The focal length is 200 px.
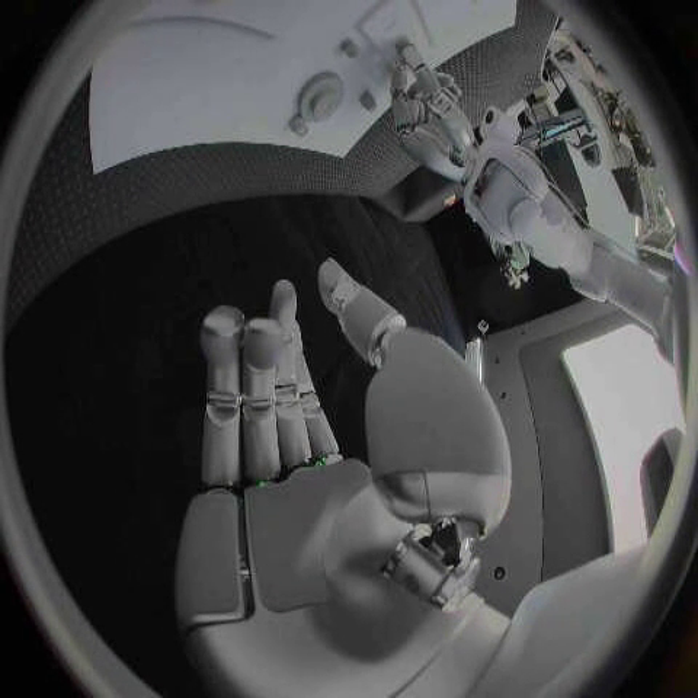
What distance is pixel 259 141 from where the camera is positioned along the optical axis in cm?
18.4

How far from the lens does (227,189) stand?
0.223 meters

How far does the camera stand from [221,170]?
186 millimetres

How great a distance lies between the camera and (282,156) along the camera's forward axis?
0.237 metres

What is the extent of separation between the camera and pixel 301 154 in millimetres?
259
